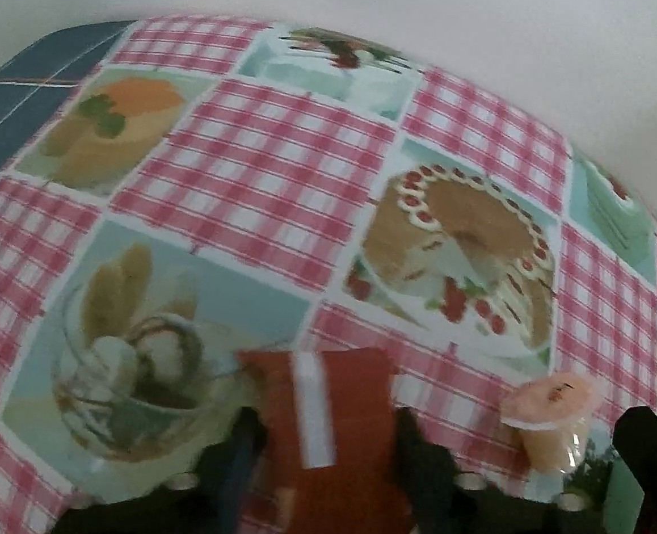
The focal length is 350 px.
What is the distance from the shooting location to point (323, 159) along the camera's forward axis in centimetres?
18.7

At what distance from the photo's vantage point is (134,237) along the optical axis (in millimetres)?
150

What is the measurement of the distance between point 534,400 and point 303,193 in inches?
5.70

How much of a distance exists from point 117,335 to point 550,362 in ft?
0.68

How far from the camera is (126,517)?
2.10 inches

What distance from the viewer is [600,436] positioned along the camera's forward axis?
0.13 metres

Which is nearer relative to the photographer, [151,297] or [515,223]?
[151,297]

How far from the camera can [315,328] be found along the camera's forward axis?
141 mm

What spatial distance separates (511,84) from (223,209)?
0.26 metres

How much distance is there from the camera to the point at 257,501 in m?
0.10

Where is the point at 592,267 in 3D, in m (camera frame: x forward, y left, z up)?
(0.186, -0.176, 0.008)

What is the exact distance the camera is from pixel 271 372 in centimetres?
11.0

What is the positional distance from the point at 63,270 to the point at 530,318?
0.24 m

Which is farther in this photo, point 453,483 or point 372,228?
point 372,228

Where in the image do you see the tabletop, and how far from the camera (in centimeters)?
(266, 176), 17.7 centimeters

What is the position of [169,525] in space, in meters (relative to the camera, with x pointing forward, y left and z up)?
(0.053, 0.034, -0.053)

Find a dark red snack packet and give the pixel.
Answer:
(340, 448)

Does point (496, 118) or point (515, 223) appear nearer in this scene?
point (515, 223)

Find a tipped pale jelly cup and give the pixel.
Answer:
(551,420)

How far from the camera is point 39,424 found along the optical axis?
0.10 meters
